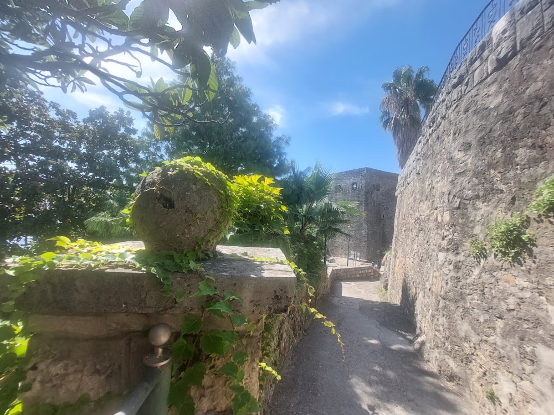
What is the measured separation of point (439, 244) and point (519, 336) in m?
2.14

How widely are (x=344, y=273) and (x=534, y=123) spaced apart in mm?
11985

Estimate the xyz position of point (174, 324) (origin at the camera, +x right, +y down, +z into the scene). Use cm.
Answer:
(-45, 51, 103)

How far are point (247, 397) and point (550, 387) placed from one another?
3.57m

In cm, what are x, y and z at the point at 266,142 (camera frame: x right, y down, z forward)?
(-40, -251, 907)

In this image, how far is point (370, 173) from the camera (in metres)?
21.1

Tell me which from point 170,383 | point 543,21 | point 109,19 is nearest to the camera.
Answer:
point 170,383

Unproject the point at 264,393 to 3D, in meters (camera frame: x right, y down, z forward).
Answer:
(-0.15, 2.21, 2.80)

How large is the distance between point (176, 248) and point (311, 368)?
4483mm

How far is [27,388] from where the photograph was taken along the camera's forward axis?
0.91 meters

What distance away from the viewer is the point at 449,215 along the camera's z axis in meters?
4.48

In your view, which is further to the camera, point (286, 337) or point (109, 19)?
point (286, 337)

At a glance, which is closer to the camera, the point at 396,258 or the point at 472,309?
the point at 472,309

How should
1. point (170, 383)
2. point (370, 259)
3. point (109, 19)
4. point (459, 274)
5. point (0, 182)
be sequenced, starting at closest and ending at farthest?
point (170, 383) → point (109, 19) → point (459, 274) → point (0, 182) → point (370, 259)

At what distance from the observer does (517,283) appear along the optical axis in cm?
296

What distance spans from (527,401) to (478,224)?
2.22m

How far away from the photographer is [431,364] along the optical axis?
14.8 feet

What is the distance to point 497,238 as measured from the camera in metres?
3.26

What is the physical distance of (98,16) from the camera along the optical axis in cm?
217

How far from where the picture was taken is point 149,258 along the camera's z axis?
3.47ft

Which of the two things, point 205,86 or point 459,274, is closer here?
point 205,86

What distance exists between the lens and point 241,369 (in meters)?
1.09

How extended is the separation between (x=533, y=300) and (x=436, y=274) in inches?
82.9
